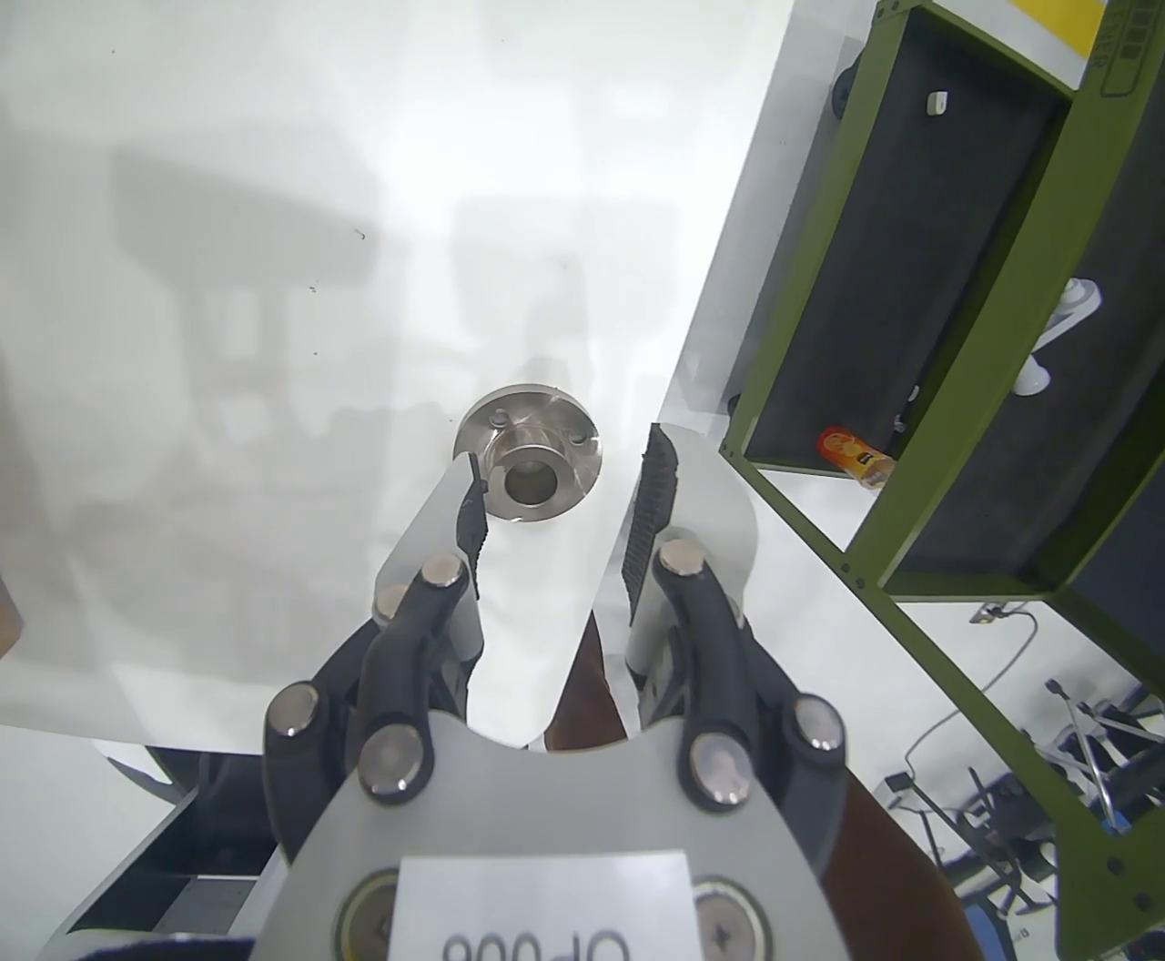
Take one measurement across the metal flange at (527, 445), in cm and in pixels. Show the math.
Real size ≈ 5.0 cm
Edges: (494, 391), (566, 509)
Apparent size = √((566 - 494)² + (509 - 391)²) = 138 px
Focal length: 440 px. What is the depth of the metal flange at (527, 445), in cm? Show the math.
Distance = focal length · real size / apparent size = 440 · 5.0 / 138 = 15.9 cm
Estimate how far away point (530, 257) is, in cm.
13.5
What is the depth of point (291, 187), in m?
0.12
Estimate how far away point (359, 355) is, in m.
0.14
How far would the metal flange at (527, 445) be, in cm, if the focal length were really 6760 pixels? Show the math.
Distance = focal length · real size / apparent size = 6760 · 5.0 / 138 = 244.9 cm
